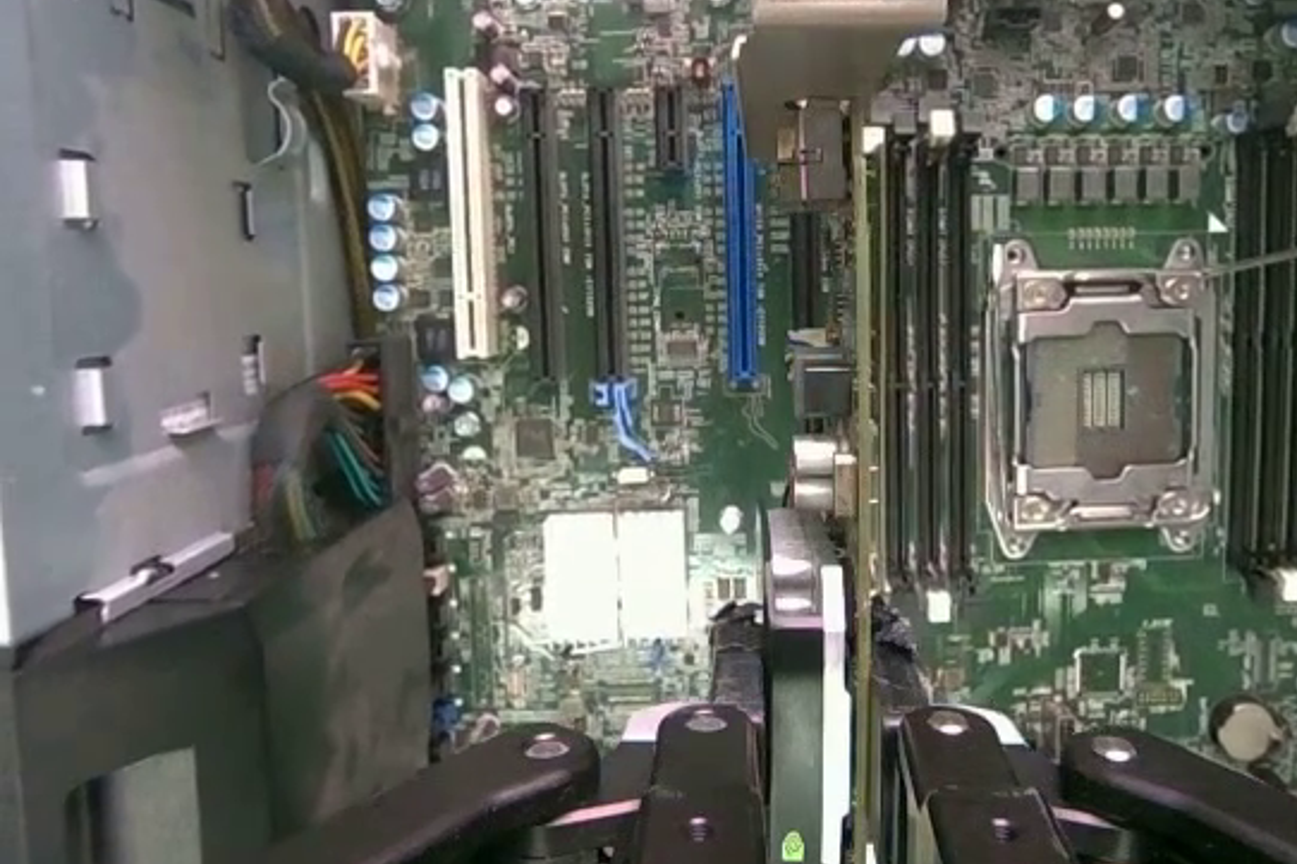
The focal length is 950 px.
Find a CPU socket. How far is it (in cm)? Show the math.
Location: (1097, 355)
Endpoints: (1099, 271), (1099, 527)
Span in the image = 527 - 271 = 256 px
Physical span: about 8.3 cm
Depth = focal length * physical span / span in the image = 950 * 8.3 / 256 = 30.8 cm
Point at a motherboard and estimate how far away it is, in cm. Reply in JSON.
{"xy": [1118, 415], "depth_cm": 30.5}
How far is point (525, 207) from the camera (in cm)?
29.3
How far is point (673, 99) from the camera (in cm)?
28.7
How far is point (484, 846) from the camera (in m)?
0.09
